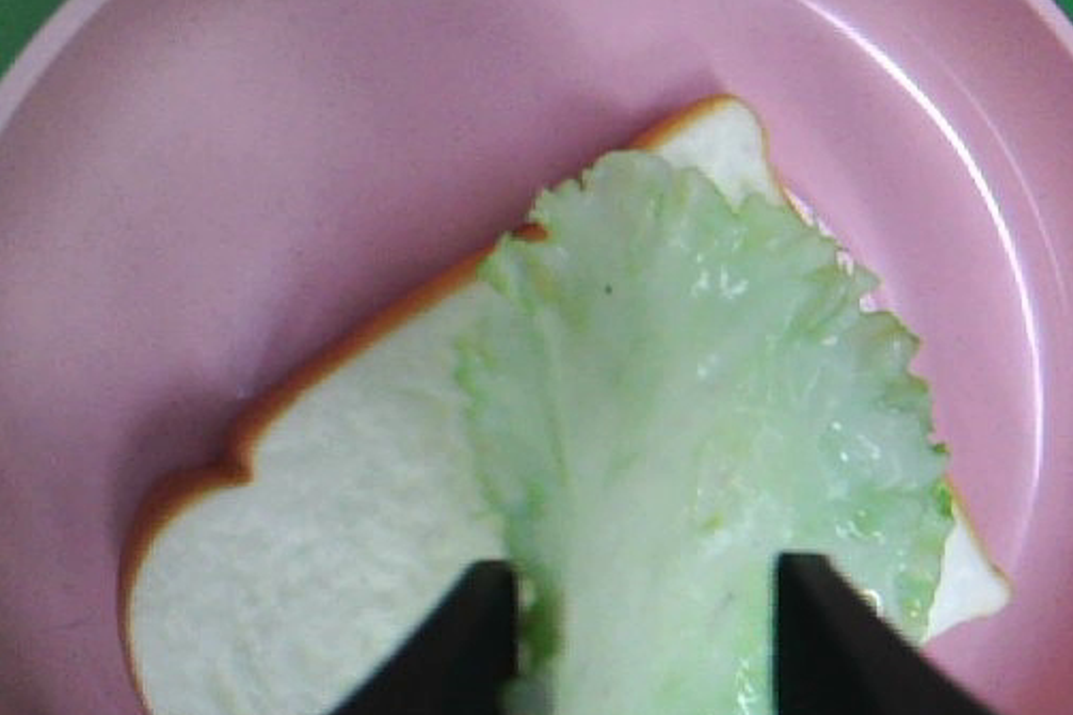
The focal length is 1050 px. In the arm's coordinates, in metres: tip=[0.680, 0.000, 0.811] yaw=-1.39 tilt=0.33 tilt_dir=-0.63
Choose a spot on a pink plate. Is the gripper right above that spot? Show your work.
Pink plate: pixel (312, 90)
Where the gripper would land: (539, 479)
Gap right in the image ≈ -0.038 m
Gap up in the image ≈ 0.065 m
Image right, in the arm's axes = (cos(yaw), sin(yaw)) = (cos(-1.39), sin(-1.39)) = (0.180, -0.984)
Image up, in the arm's axes = (-sin(yaw), cos(yaw)) = (0.984, 0.180)
Move = gap right × image right + gap up × image up = -0.038 × (0.180, -0.984) + 0.065 × (0.984, 0.180) = (0.057, 0.049) m
Goal = tip + move = (0.680, 0.000) + (0.057, 0.049) = (0.737, 0.049) m
Length of the move = √(0.057² + 0.049²) = 0.075 m
Lined up (within 0.02 m)? 0.075 ≥ 0.02, so no
